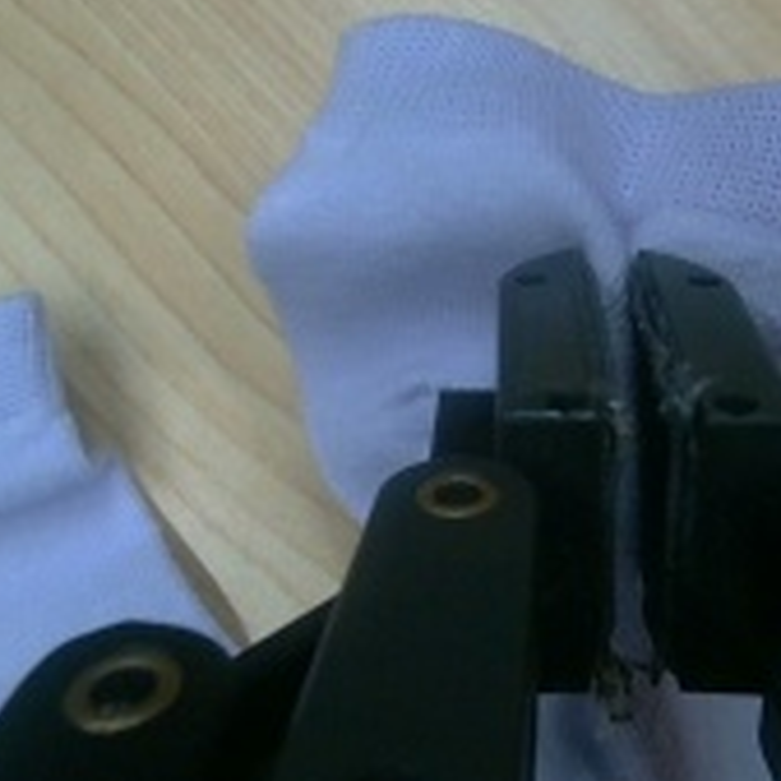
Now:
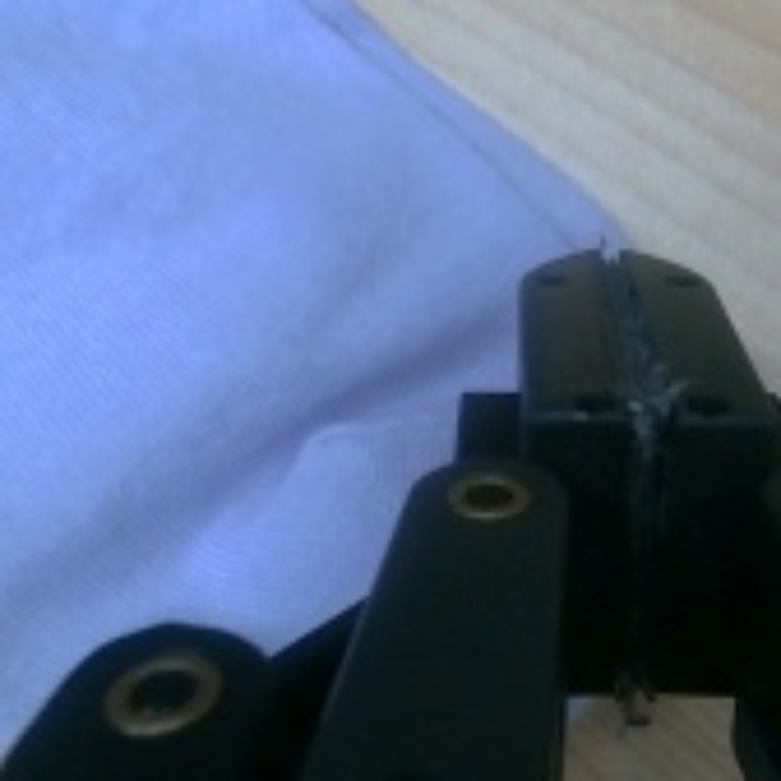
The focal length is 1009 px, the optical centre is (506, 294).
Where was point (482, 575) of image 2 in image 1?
on the gripper
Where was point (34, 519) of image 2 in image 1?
out of view
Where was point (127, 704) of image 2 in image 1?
on the gripper
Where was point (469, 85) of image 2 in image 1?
hidden
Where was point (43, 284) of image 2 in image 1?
out of view
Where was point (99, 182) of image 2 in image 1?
out of view
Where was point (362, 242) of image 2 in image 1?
out of view
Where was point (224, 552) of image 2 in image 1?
out of view
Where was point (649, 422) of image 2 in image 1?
on the gripper
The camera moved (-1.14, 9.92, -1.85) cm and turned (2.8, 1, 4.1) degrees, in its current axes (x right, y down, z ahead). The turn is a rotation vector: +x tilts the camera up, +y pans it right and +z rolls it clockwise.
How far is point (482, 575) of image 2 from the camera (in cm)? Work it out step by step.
Same point in image 1: it moves with the camera, so can't triangulate
Estimated depth ≈ 6.4 cm
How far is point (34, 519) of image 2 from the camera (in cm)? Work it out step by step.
Same point in image 1: out of view, so can't triangulate
Estimated depth ≈ 8.7 cm
